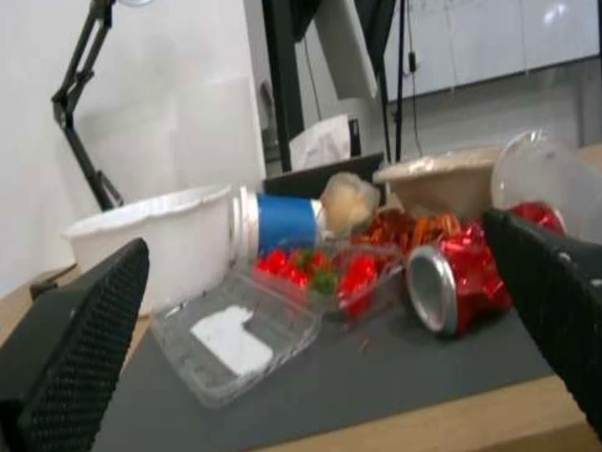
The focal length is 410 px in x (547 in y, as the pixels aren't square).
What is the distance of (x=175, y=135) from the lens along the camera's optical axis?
799mm

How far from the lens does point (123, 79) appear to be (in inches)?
30.93

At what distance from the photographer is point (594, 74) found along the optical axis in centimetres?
309.4

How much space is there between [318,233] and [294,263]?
106mm

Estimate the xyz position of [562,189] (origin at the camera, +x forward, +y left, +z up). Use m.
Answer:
(0.379, -0.238, 0.025)

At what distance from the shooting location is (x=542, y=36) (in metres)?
2.658

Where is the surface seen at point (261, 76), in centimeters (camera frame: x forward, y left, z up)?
(273.7, 26.2, 76.1)

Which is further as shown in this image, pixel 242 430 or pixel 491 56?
pixel 491 56

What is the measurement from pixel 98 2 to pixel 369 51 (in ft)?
3.125

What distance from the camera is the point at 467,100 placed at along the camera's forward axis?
3.036 meters

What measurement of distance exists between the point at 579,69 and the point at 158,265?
3.578 m

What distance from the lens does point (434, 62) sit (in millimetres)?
2612

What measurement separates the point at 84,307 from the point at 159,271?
0.385 metres

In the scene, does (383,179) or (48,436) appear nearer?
(48,436)

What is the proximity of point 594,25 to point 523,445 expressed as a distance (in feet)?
10.641

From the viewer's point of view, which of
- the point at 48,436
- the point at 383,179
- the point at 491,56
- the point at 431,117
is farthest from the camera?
the point at 431,117

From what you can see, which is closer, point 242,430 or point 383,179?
point 242,430

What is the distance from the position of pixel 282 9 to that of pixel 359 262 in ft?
2.204

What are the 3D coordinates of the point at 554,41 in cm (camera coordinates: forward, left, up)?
(267.0, -165.1, 90.4)

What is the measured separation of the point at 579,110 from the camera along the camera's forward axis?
313.3cm

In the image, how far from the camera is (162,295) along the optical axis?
0.461 metres

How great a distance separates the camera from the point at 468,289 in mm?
289

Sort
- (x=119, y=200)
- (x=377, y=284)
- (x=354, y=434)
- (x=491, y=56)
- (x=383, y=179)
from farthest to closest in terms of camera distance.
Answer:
(x=491, y=56)
(x=119, y=200)
(x=383, y=179)
(x=377, y=284)
(x=354, y=434)
